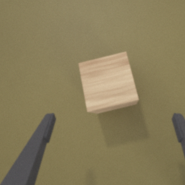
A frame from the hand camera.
**Question for the scene: gripper goes 1 cm ahead in its facing direction — is the block still beyond it? Write 1 for yes and 0 for no.**
1

**What lateral offset do the fingertips have to make up to be aligned with the block in cm?**
0.5 cm to the left

